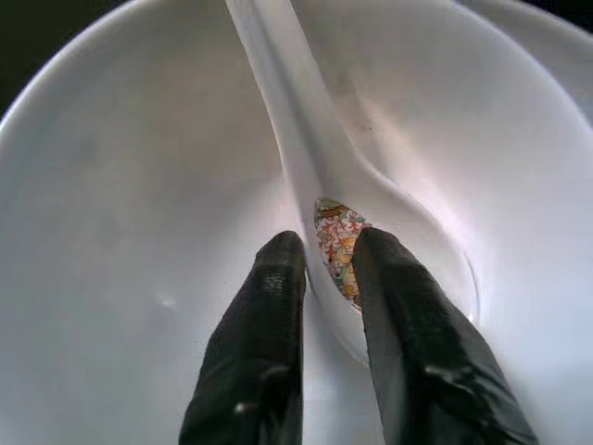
Can you measure the white bowl near [110, 232] to the white ceramic spoon near [324, 176] in m? Roughly is fine. Format: JSON
Answer:
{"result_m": 0.06}
What's the z-distance of the white ceramic spoon near [324, 176] from the camera in m? Roughly is fine. Format: JSON
Answer:
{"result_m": 0.12}
Compare the depth of the point at [416, 269] and the white bowl near [110, 232]. Which is farther? Format: JSON
Answer:
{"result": "white bowl near [110, 232]"}
Not the pixel distance, the real one: how far is the point at [395, 222] from the point at [464, 46] in m? Roughly is fine. Format: JSON
Answer:
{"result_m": 0.05}
